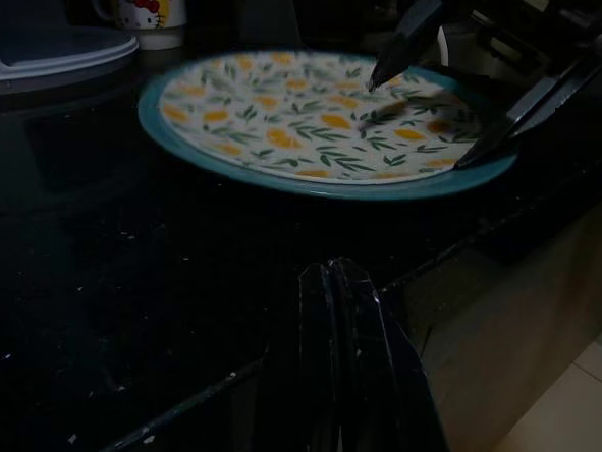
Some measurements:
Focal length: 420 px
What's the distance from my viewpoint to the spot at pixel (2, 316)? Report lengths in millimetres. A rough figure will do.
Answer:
128 millimetres
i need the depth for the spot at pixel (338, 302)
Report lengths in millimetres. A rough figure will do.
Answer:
84 millimetres
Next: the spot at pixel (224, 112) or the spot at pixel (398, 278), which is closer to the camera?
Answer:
the spot at pixel (398, 278)
